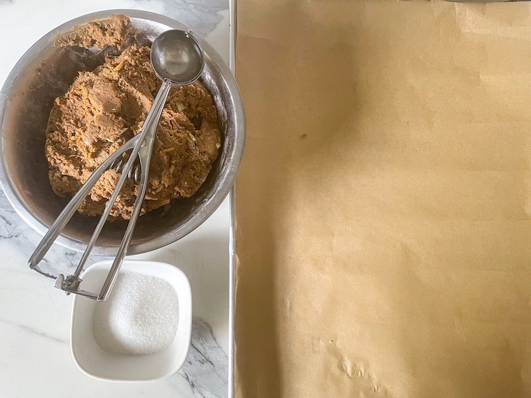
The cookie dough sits 45.0 centimetres from the camera.
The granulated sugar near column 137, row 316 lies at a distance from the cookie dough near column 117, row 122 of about 16.6 centimetres.
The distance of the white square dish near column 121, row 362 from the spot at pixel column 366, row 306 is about 21.1 centimetres.
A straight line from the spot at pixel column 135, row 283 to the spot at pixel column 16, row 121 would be 16.4 centimetres long.
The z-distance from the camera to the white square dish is 49.3 centimetres.
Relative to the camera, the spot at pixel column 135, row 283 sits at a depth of 50.3 centimetres.
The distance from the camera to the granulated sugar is 49.9 centimetres.
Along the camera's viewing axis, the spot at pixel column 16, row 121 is 44.6 centimetres out.
